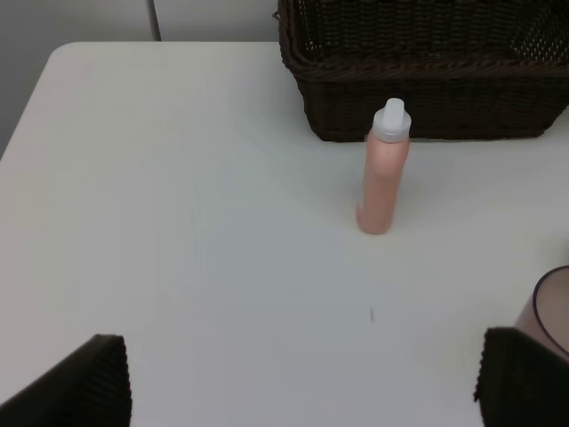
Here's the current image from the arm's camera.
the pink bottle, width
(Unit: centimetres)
2.9 centimeters
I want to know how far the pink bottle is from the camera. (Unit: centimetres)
41.1 centimeters
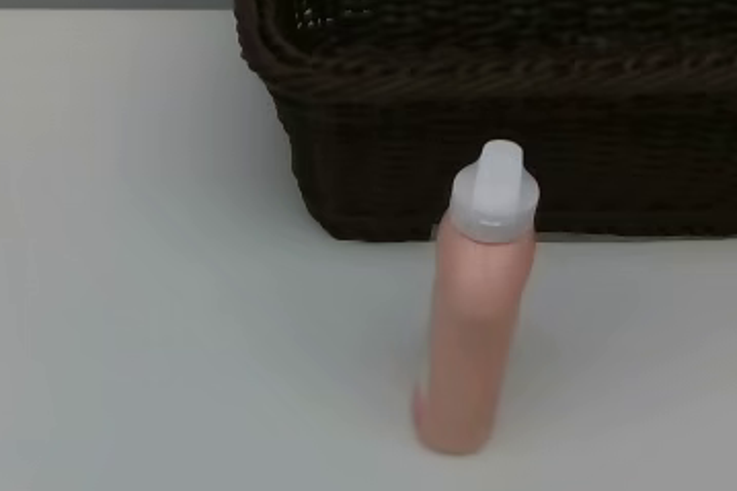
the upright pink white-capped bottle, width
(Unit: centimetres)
2.9 centimeters
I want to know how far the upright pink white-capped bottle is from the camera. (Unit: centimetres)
41.1 centimeters
